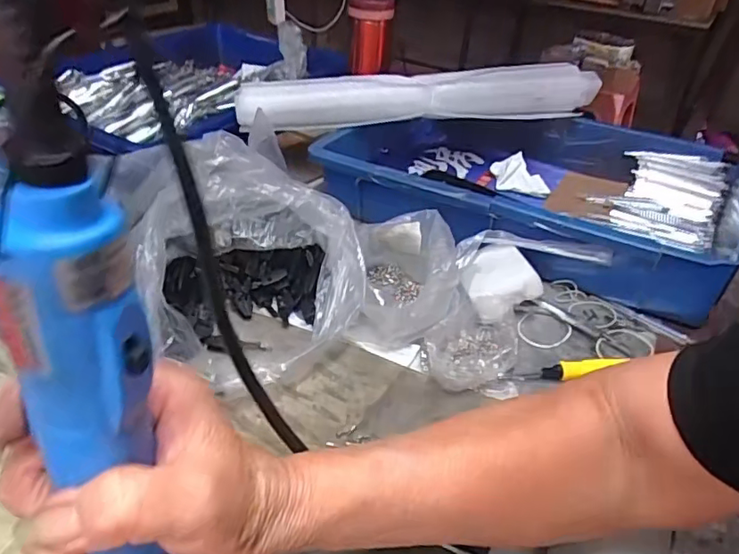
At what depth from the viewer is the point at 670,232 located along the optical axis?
57.0cm

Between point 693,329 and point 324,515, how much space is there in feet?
1.295

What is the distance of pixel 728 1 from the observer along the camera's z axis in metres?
1.445

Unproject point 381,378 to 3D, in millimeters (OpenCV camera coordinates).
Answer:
(10, 78, 434)

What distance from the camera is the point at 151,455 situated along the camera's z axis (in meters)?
0.194

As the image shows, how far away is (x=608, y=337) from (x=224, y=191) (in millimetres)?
346

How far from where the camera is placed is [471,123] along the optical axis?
0.677 metres

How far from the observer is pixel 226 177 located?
18.38 inches

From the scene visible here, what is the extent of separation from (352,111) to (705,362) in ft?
1.531

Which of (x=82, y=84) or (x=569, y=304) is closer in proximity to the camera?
(x=569, y=304)

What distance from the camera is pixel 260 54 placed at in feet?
2.949

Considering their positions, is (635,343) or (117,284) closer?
(117,284)

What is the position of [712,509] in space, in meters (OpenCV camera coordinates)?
(0.160, 0.109, 0.259)

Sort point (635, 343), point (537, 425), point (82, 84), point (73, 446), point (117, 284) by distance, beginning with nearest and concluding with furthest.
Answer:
point (117, 284) → point (73, 446) → point (537, 425) → point (635, 343) → point (82, 84)

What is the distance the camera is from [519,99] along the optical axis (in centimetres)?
64.2

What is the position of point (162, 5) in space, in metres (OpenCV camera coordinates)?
(-0.930, -1.223, 2.575)

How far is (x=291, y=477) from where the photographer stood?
23.6 cm

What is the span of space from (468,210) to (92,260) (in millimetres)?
418

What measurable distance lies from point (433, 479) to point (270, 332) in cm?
25.2

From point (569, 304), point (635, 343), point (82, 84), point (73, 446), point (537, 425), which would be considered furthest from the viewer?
point (82, 84)

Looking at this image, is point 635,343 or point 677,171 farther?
point 677,171

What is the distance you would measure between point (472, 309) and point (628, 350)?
13.5 centimetres

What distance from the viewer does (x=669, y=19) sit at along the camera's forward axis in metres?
1.503
